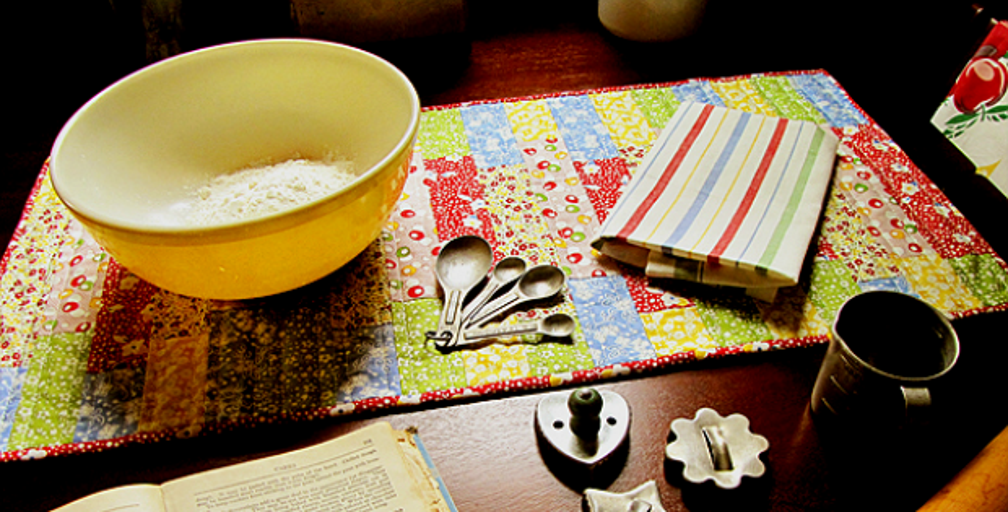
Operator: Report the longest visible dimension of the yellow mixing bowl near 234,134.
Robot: 26.3cm
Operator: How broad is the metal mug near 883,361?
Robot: 9.0cm
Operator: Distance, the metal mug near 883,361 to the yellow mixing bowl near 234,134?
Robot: 49.3cm
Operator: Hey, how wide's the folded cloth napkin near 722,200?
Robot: 14.9cm
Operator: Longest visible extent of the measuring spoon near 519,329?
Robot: 9.5cm
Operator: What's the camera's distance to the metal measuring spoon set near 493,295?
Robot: 64.6cm
